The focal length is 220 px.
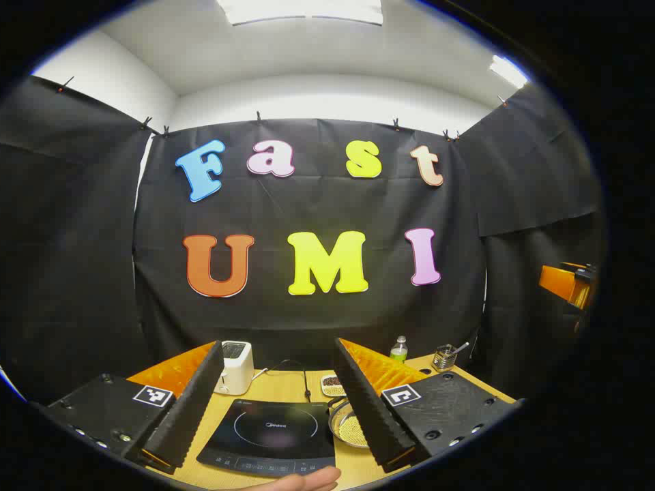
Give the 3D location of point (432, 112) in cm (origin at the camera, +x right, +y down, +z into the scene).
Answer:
(86.5, -111.0, 121.7)

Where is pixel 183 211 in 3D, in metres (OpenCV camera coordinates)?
(-0.653, -0.185, 0.837)

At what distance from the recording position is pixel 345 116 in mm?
1136

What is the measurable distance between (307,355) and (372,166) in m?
1.06

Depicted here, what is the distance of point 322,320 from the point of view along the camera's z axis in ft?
2.86

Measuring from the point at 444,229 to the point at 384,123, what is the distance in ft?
2.64

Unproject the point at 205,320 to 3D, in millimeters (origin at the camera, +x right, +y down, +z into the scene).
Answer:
(-501, 367, 762)

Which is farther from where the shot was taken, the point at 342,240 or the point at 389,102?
the point at 389,102

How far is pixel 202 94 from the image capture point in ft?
3.56

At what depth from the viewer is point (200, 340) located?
73.5 centimetres

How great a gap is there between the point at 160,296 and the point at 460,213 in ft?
5.02

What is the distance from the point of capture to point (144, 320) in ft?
2.21

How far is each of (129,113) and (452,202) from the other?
6.338ft

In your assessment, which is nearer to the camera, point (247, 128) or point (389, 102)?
point (247, 128)

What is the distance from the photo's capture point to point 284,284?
2.875 ft

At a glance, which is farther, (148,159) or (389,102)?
(389,102)

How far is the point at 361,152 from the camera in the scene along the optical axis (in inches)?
40.92

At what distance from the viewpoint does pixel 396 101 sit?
122.0 cm

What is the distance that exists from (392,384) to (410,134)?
142.3cm

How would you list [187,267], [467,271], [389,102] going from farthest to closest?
1. [389,102]
2. [467,271]
3. [187,267]

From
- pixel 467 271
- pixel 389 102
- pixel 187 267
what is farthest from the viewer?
pixel 389 102

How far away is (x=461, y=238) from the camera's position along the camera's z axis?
97.2 centimetres

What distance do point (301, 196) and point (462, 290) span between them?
0.93 meters
